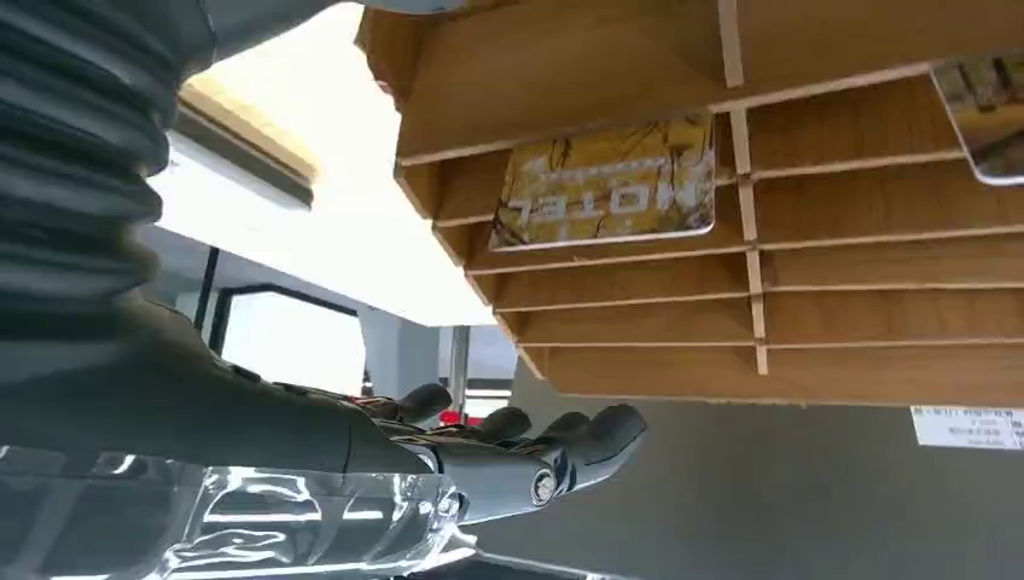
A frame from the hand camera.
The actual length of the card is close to 5.2 centimetres.
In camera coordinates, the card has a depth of 12.4 centimetres.
